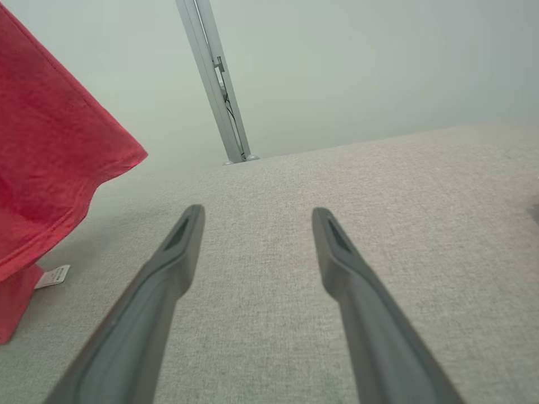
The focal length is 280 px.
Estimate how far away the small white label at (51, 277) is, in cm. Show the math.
True span: about 3.5 cm
Opposite edges: (36, 284), (66, 272)
Apparent span = sqrt((66 - 36)^2 + (284 - 272)^2) = 32 px
Depth = focal length * true span / apparent span = 280 * 3.5 / 32 = 30.6 cm
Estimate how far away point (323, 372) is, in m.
0.162
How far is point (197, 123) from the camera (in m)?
0.728
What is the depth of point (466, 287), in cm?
18.3
